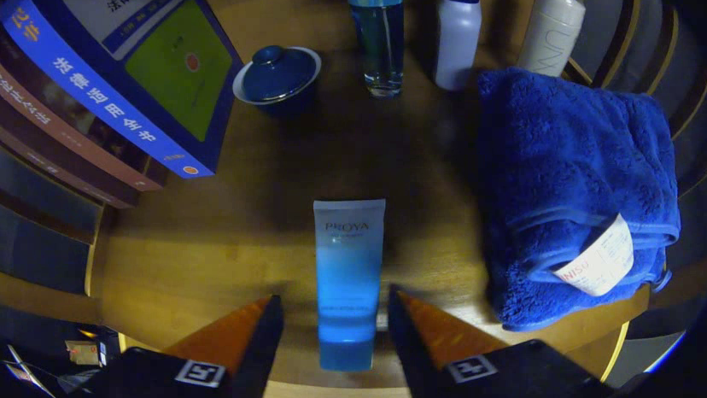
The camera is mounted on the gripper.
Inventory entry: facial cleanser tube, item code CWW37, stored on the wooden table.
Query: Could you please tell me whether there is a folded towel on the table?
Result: Yes, there is.
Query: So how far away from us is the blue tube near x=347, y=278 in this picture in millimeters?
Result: 159 mm
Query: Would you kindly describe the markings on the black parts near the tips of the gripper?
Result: White square patterns, like printed tags
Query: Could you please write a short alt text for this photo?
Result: A gripper reaches towards a cosmetic tube on a wooden table with books, a towel and bottles around it.
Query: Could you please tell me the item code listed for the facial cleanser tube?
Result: The item code listed is CWW37.
